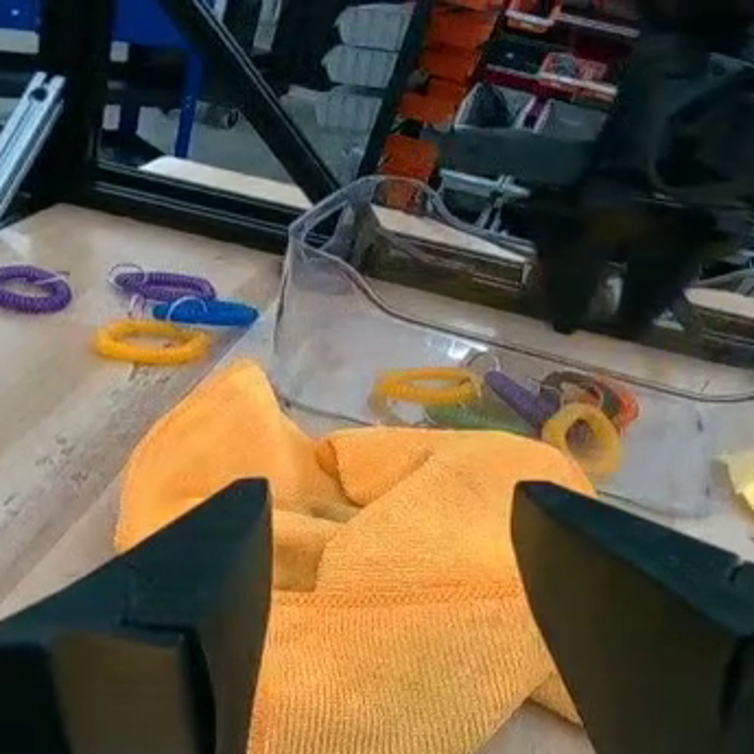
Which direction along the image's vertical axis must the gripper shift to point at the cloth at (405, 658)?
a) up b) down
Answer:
b
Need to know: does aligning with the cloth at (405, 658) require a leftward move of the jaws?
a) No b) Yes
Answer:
a
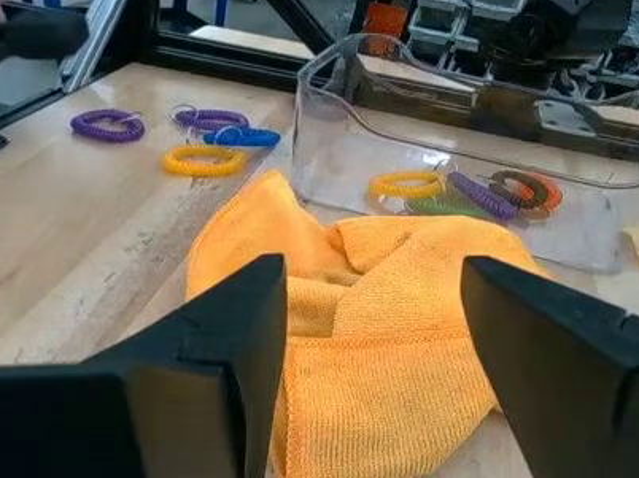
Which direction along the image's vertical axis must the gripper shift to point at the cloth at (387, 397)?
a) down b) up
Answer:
a
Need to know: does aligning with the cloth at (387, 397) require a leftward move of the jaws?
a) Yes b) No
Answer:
b
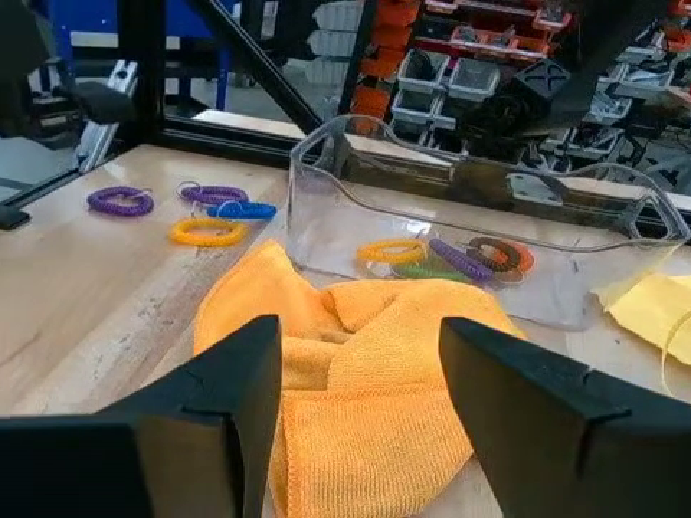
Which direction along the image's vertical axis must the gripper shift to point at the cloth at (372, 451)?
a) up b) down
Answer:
b
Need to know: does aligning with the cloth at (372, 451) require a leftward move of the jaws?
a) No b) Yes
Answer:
a
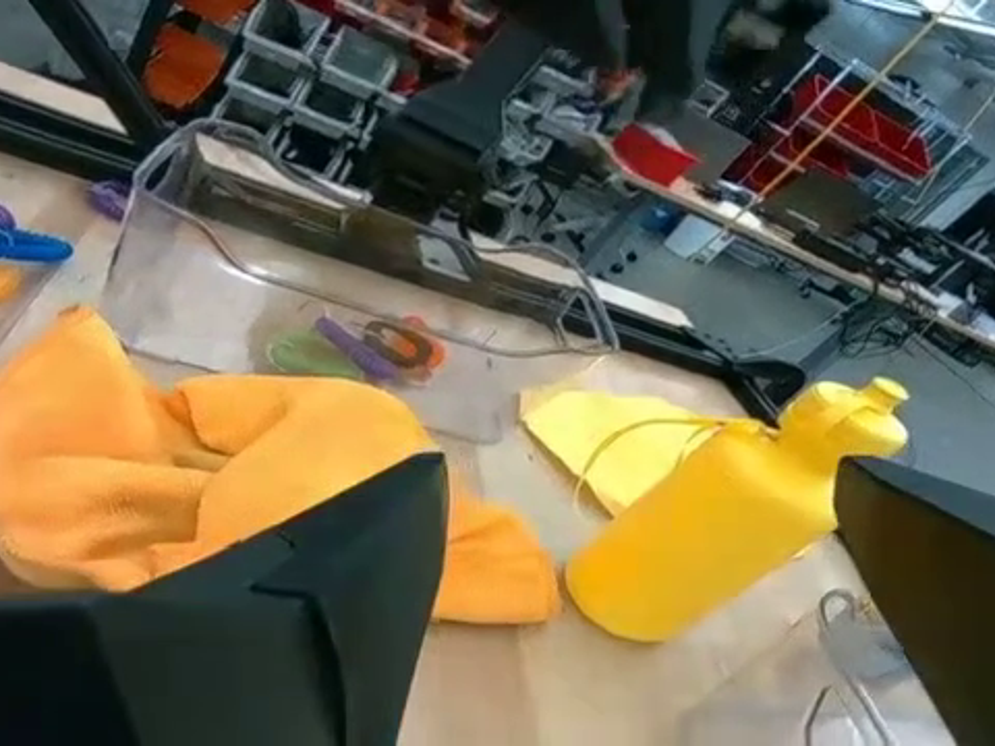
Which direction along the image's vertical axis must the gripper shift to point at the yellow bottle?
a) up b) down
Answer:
b
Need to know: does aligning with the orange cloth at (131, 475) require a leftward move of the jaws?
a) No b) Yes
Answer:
b
